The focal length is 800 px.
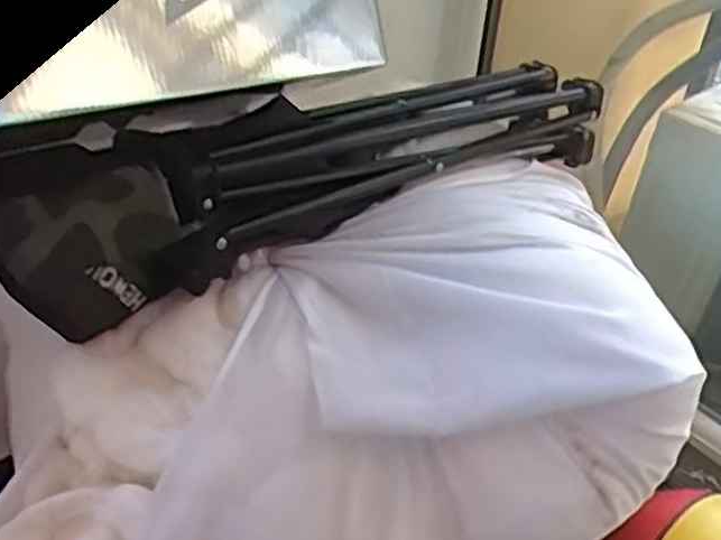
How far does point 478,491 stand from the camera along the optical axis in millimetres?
549

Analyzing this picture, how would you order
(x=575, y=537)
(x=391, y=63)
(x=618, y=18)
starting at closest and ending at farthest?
(x=575, y=537), (x=391, y=63), (x=618, y=18)

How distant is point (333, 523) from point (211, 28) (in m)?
1.05

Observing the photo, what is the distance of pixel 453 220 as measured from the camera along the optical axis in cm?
61.9

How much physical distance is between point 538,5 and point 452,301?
0.63 meters

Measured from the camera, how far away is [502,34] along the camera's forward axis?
1.00 meters

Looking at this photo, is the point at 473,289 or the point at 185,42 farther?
the point at 185,42

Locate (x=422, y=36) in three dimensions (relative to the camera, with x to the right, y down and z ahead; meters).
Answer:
(0.077, -0.293, 0.999)

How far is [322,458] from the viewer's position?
1.647ft

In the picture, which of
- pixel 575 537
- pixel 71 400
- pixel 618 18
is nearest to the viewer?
pixel 71 400

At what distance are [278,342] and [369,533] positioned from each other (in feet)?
0.46

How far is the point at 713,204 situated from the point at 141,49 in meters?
0.76

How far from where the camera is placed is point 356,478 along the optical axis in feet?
1.69

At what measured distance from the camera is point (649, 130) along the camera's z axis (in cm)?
107.6

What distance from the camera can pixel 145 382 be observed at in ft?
1.68

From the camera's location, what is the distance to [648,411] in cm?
56.2

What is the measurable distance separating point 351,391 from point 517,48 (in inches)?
26.35

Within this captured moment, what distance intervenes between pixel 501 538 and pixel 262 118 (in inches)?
13.79

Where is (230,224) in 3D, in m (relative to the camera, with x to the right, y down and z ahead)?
(-0.090, -0.032, 0.556)

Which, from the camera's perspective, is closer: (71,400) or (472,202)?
(71,400)

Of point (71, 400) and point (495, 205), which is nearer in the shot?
point (71, 400)

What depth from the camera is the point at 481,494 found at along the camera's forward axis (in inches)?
21.64

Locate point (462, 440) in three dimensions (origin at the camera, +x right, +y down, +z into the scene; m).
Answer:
(0.070, 0.117, 0.546)
